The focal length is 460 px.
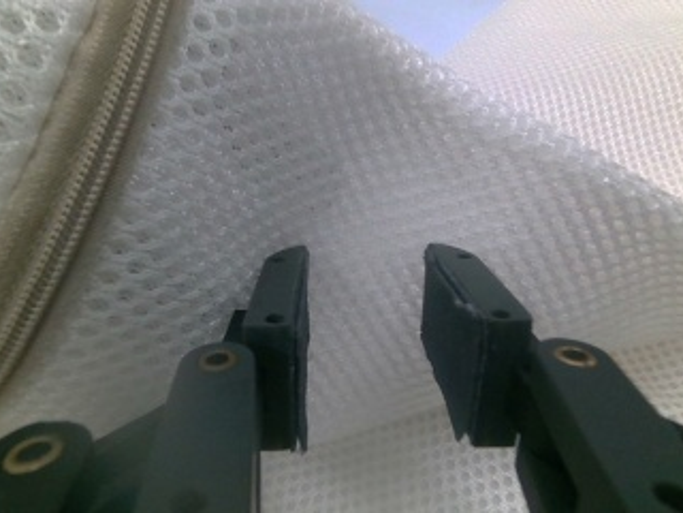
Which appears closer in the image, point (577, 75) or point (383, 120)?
point (383, 120)

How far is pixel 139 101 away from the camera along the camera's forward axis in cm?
8.1

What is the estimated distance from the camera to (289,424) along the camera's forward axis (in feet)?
0.251

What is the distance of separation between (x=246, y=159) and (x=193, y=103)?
1.5 cm

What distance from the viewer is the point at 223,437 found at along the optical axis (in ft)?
0.181

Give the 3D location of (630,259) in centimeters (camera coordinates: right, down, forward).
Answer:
(7.8, 0.1, 12.7)

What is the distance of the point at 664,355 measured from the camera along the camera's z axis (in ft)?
0.535

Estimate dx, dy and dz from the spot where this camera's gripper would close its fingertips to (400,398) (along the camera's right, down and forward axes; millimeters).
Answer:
(12, 33, 24)

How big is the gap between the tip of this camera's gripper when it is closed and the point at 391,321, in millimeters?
15

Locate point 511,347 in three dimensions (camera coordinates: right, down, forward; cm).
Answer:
(2.7, 1.5, 7.5)

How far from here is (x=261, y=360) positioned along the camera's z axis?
0.243ft

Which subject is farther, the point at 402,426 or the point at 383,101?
the point at 402,426

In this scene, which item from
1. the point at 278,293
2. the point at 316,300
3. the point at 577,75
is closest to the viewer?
the point at 278,293

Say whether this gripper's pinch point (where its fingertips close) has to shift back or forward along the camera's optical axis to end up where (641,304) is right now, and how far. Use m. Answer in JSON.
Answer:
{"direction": "forward", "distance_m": 0.030}

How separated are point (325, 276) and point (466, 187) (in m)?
0.041

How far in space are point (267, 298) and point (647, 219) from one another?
101mm

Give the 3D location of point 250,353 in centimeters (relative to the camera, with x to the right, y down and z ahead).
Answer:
(-1.4, 1.5, 7.1)

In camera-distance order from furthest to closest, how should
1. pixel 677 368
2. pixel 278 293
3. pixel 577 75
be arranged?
pixel 577 75, pixel 677 368, pixel 278 293

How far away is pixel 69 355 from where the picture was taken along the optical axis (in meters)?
0.095

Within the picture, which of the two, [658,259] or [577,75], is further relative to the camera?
[577,75]

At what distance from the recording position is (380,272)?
0.118m

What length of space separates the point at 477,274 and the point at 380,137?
37 millimetres

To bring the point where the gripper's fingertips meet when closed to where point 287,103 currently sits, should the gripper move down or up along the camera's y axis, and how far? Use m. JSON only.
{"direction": "up", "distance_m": 0.040}

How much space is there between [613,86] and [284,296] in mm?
238

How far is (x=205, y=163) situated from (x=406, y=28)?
0.878ft

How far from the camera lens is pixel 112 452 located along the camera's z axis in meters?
0.060

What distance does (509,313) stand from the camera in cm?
7.5
